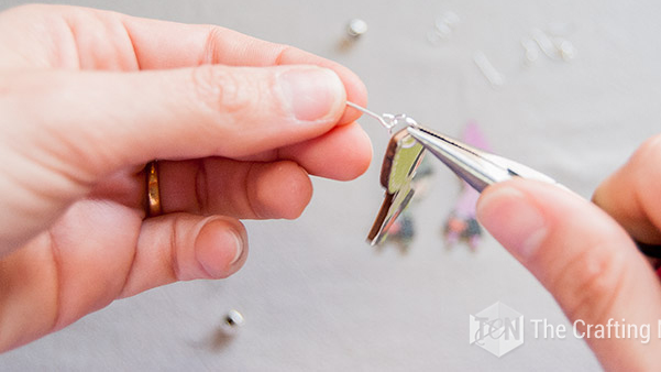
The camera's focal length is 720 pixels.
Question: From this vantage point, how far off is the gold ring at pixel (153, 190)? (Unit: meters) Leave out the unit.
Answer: 0.167

